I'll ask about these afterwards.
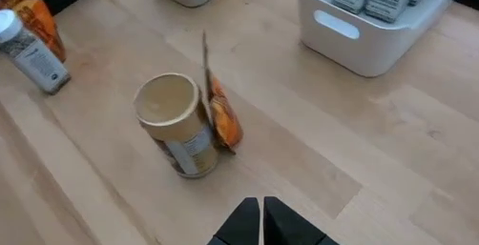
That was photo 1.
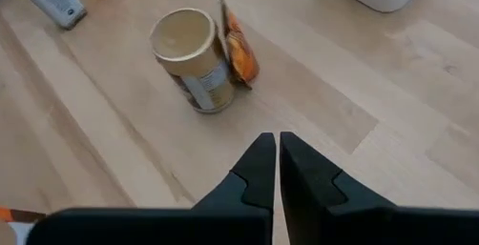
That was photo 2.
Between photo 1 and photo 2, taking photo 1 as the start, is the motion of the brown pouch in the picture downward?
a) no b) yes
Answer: a)
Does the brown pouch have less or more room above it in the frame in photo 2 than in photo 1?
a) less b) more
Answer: a)
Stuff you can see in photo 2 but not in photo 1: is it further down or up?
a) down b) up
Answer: a)
